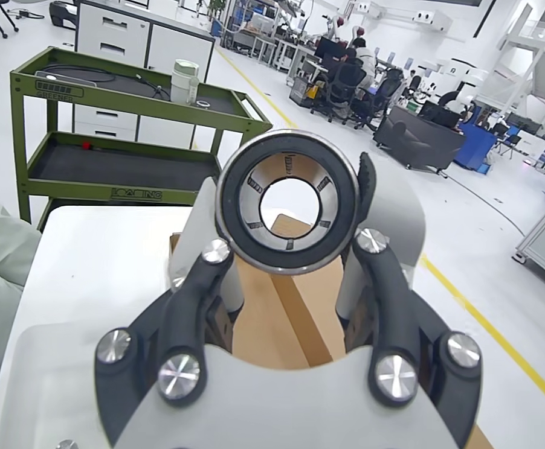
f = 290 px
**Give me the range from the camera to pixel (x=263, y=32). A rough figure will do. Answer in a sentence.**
Along the camera's viewing axis, pixel (x=263, y=32) is 569 centimeters out.

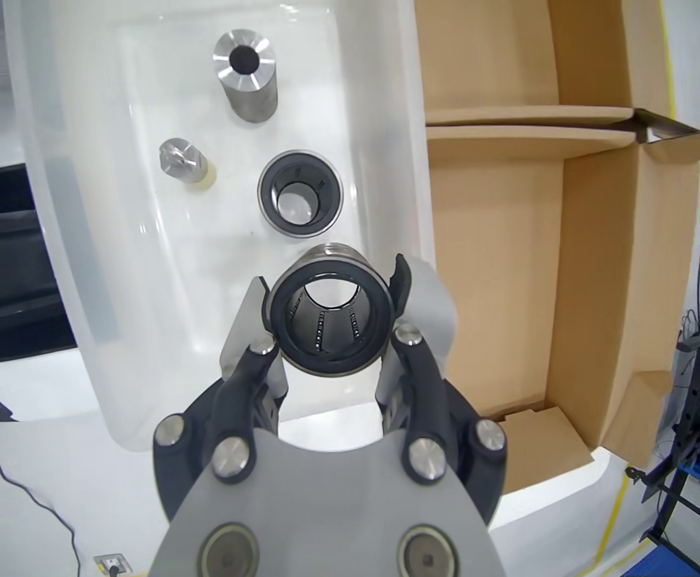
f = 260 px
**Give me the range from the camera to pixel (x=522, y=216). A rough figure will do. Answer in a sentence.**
Along the camera's viewing axis, pixel (x=522, y=216) is 26 centimeters out.

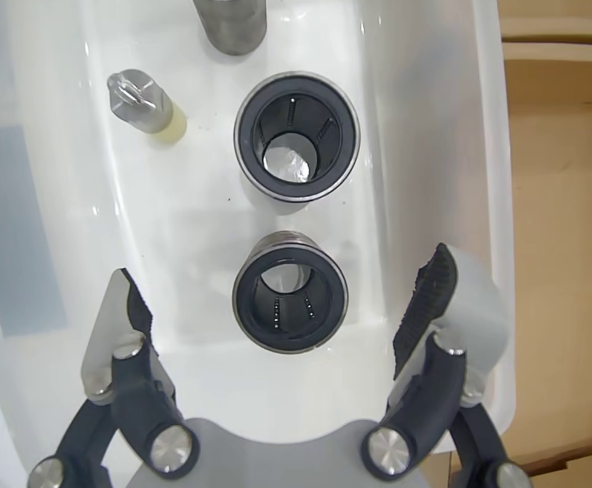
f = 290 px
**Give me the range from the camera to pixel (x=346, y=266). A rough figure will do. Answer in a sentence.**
Along the camera's viewing axis, pixel (x=346, y=266) is 20 centimeters out.

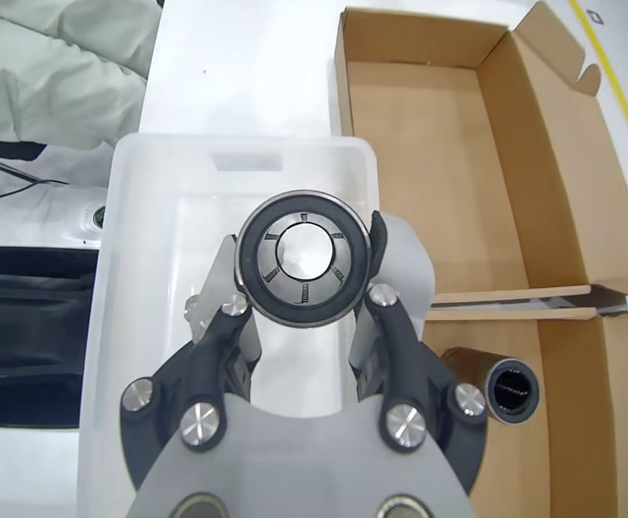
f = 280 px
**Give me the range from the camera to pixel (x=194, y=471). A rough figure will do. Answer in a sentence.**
Along the camera's viewing axis, pixel (x=194, y=471) is 5 centimeters out.

